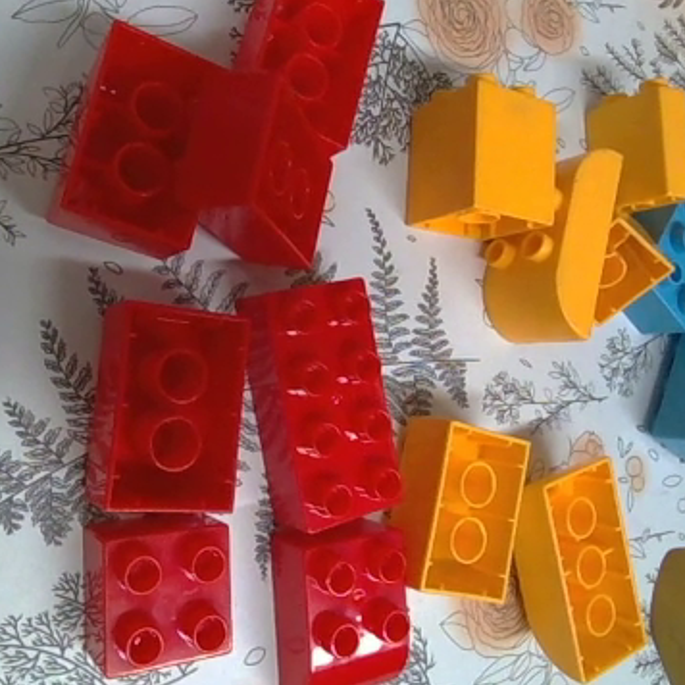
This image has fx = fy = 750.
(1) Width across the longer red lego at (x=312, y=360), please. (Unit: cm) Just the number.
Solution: 3.5
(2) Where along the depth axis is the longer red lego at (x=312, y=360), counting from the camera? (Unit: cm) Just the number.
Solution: 19.4
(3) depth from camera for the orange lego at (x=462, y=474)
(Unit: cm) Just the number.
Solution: 21.4
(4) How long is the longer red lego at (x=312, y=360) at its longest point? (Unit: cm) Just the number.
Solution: 6.1
